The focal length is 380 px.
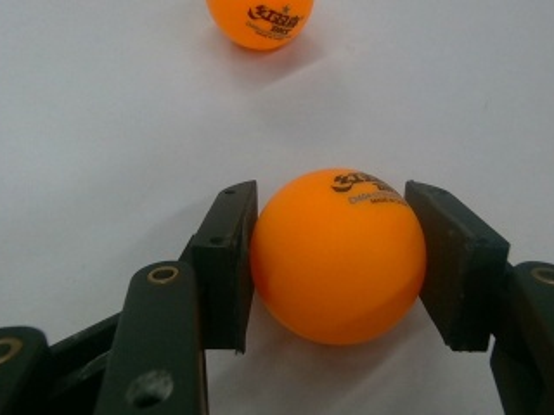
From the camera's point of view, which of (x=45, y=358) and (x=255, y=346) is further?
(x=255, y=346)

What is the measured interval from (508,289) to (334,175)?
3.9 cm

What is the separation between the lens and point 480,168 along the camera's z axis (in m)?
0.125

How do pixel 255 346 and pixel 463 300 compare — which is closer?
pixel 463 300

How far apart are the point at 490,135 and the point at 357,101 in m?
0.050

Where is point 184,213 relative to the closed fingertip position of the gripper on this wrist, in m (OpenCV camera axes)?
(-0.043, 0.000, 0.006)

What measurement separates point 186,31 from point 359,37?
0.072m

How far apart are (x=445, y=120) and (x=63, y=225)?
0.133m

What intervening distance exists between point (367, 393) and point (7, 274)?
0.341 feet

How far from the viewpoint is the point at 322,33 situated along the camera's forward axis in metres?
0.156

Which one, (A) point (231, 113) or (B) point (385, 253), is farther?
(A) point (231, 113)

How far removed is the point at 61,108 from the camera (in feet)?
0.448

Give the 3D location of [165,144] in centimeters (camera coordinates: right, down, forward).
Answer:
(-3.8, -2.1, 12.9)

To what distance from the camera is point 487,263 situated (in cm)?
6.9

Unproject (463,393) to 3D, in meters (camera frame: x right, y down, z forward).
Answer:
(0.048, 0.048, 0.094)

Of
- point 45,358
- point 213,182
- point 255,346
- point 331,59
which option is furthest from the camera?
point 331,59

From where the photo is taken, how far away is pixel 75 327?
0.101 m

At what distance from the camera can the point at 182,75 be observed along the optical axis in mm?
144

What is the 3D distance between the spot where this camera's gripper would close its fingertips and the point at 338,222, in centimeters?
4.7

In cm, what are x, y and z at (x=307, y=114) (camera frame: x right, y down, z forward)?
(1.1, -3.3, 13.6)

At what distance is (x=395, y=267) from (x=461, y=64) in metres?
0.120

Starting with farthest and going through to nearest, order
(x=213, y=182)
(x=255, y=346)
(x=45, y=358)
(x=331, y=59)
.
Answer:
(x=331, y=59) > (x=213, y=182) > (x=255, y=346) > (x=45, y=358)

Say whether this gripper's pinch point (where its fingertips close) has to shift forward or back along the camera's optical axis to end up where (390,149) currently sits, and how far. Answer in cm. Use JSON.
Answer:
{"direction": "forward", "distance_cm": 1.8}

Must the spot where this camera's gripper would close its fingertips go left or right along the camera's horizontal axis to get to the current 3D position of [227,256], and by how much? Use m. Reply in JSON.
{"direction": "left", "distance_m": 0.024}

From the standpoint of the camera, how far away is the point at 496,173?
0.124 meters

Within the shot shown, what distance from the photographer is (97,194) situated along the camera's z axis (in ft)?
0.394

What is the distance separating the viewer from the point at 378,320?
0.224ft
